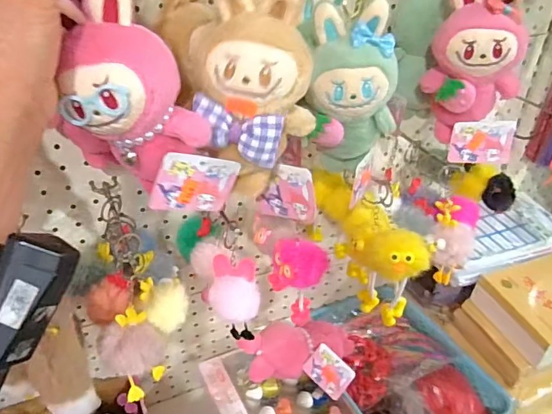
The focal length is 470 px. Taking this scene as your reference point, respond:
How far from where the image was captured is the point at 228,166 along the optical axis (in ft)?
1.182

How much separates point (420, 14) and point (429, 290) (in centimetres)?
43.9

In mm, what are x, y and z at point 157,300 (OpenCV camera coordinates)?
(-119, 94, 469)

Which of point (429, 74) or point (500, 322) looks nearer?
point (429, 74)

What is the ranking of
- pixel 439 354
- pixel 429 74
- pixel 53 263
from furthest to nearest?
pixel 439 354 → pixel 429 74 → pixel 53 263

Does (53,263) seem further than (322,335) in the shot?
No

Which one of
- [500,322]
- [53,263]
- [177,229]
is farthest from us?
[500,322]

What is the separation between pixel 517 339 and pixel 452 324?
10.8 centimetres

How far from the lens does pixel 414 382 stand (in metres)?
0.684

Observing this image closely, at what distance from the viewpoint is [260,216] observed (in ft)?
1.798

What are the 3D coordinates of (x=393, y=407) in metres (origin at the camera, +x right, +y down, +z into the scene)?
(0.164, 0.282, 0.677)

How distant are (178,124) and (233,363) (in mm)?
498

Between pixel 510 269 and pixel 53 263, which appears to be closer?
pixel 53 263

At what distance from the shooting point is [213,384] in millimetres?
659

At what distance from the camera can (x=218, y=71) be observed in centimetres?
32.3

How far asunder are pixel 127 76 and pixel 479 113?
1.291 feet

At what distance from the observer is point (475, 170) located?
64.2cm

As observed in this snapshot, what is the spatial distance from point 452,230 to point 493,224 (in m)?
0.232

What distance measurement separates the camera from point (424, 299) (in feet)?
2.590

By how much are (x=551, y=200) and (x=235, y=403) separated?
0.687 m

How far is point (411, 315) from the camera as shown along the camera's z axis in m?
0.811

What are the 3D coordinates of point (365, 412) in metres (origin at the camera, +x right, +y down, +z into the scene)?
(0.123, 0.285, 0.667)

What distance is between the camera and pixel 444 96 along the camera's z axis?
49.0 cm
